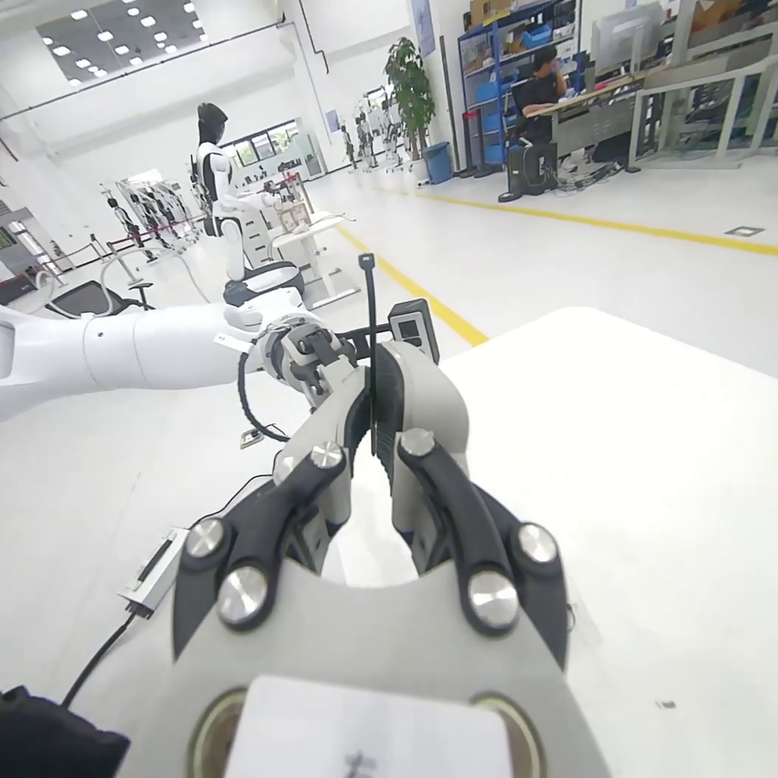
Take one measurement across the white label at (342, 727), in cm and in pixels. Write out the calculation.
Real span ~ 3.5 cm
Endpoints: (239, 727), (504, 727)
Apparent span = 504 - 239 = 265 px
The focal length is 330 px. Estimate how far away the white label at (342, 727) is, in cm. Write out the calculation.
Distance from the camera = focal length * real span / apparent span = 330 * 3.5 / 265 = 4.4 cm
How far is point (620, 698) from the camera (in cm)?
24.8
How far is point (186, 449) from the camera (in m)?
1.757
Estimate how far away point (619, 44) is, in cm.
300.4
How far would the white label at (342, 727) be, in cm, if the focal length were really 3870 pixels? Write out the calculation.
Distance from the camera = focal length * real span / apparent span = 3870 * 3.5 / 265 = 51.1 cm
